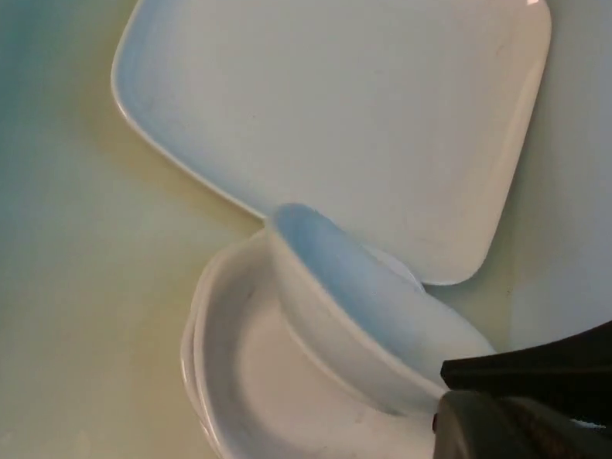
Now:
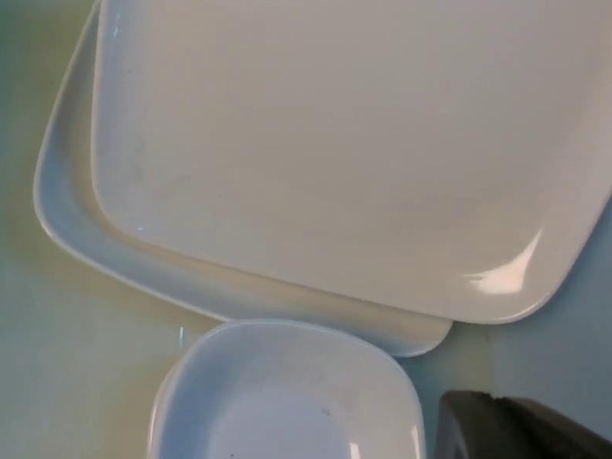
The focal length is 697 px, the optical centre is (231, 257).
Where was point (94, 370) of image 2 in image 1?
[143, 248]
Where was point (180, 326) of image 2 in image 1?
[226, 224]
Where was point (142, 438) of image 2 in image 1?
[179, 317]
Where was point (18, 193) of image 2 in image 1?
[94, 79]
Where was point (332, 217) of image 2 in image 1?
[380, 151]
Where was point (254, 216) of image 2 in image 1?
[308, 136]
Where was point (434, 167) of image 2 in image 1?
[481, 119]
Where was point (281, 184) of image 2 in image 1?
[337, 112]
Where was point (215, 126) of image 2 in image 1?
[283, 49]
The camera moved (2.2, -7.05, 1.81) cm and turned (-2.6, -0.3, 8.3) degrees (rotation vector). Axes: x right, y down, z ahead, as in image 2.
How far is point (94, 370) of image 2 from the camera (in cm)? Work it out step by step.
Same point in image 1: (143, 248)
Lens distortion: small
Corrected for the turn = (143, 248) rotated by (2.6, 0.3, -8.3) degrees = (144, 229)
Parallax in y = 229 - 370 = -141 px
Pixels from centre = 229 - 257 = -28 px
Depth = (focal length * move down - pixels from centre * move ahead) / parallax = (697 * (-7.05) - (-28) * 1.81) / (-141) = (-4913.85 - (-50.68)) / (-141) = -4863.17 / (-141) = 34.5 cm
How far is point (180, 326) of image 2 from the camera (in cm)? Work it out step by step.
Same point in image 1: (226, 224)
Lens distortion: small
Corrected for the turn = (226, 224) rotated by (2.6, 0.3, -8.3) degrees = (223, 193)
Parallax in y = 193 - 326 = -133 px
Pixels from centre = 193 - 257 = -64 px
Depth = (focal length * move down - pixels from centre * move ahead) / parallax = (697 * (-7.05) - (-64) * 1.81) / (-133) = (-4913.85 - (-115.84)) / (-133) = -4798.01 / (-133) = 36.1 cm
